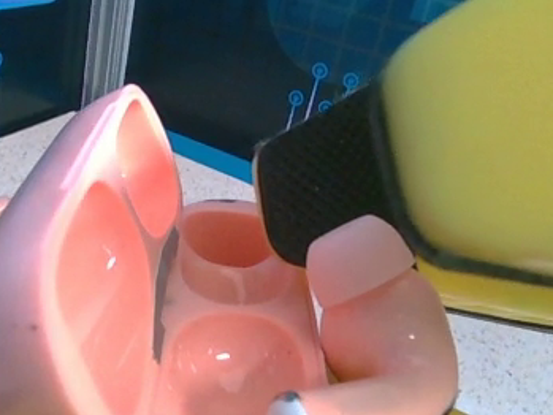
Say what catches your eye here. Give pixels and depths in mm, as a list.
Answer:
- salmon-pink earbud (384, 335): 70 mm
- pink charging case (187, 349): 71 mm

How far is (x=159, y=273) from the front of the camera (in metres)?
0.08

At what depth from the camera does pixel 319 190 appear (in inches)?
3.10

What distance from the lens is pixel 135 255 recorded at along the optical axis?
7.2 centimetres

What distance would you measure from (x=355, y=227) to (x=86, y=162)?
3.4 cm

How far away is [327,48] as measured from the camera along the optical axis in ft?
2.21

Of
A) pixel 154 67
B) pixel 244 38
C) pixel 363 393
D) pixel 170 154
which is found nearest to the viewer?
pixel 363 393

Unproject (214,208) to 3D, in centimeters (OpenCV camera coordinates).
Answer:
(-1.0, 0.0, 9.9)

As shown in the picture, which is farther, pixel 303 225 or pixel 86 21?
pixel 86 21

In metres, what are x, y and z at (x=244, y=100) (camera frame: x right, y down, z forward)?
(-0.038, -0.128, 0.733)

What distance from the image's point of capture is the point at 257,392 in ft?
0.22

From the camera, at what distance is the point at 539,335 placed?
0.57 metres

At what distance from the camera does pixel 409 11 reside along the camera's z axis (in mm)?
629

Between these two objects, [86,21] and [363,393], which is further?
[86,21]

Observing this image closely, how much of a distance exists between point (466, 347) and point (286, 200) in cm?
48.8

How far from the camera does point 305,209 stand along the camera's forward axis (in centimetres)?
7.8

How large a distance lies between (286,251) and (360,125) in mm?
19

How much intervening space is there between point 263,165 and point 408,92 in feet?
0.12
